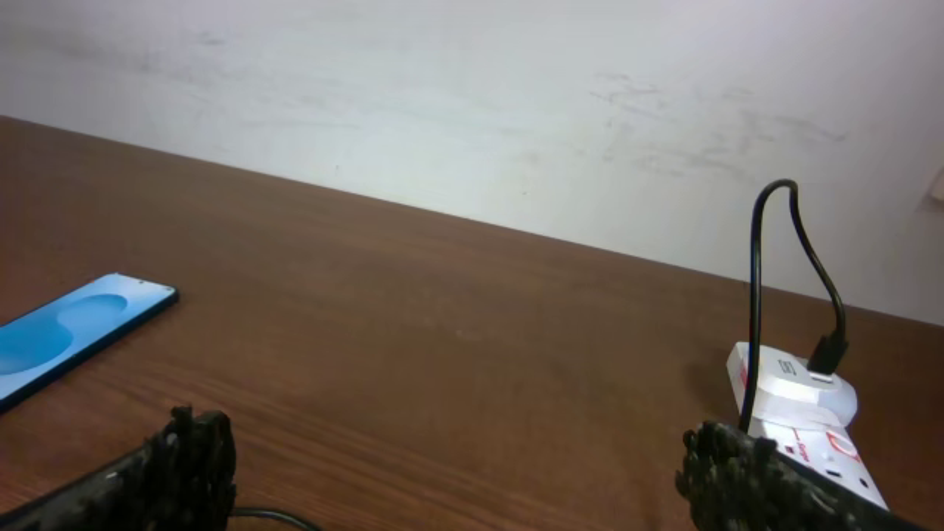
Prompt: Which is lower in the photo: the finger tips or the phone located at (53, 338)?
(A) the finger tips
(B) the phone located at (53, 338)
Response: (A)

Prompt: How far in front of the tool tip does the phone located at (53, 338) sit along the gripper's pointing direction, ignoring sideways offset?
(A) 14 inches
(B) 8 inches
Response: (B)

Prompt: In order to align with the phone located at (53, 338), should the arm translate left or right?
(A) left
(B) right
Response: (A)

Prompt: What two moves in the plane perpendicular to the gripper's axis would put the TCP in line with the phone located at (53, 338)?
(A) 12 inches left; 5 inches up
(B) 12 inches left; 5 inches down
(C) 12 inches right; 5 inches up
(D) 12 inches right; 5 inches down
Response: (B)

